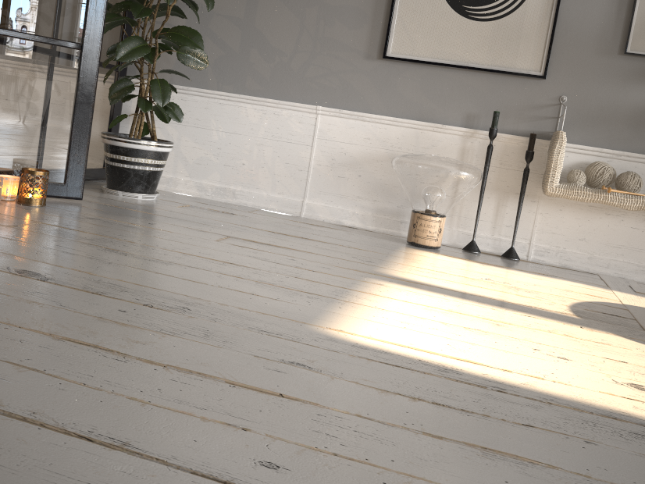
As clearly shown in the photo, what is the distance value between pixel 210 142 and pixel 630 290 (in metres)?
2.24

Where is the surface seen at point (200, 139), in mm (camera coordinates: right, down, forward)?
(-684, -575, 3829)

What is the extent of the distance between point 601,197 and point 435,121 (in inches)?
35.2

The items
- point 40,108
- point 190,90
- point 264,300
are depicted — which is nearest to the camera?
point 264,300

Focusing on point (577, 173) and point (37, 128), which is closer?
point (37, 128)

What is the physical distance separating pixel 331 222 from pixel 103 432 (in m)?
2.73

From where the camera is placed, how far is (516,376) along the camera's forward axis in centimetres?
156

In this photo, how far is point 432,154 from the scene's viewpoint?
10.9 feet

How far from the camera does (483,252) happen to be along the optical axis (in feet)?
11.3

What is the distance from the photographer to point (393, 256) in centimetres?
289

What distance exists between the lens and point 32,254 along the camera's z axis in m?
1.93

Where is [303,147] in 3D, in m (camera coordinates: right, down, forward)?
(-0.10, -0.51, 3.69)

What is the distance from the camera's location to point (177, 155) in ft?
12.7

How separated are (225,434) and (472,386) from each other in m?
0.60

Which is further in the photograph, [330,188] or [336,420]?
[330,188]

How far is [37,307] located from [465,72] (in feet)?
8.41

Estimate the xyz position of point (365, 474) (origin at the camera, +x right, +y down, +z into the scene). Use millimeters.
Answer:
(60, 326, 999)

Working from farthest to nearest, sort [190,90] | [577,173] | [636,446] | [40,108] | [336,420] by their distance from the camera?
[190,90] > [577,173] > [40,108] > [636,446] > [336,420]

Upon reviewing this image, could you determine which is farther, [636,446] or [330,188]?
[330,188]

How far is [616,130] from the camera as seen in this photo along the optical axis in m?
3.29

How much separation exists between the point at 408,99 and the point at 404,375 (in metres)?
2.32

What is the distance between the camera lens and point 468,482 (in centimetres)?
103

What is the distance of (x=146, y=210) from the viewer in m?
3.05
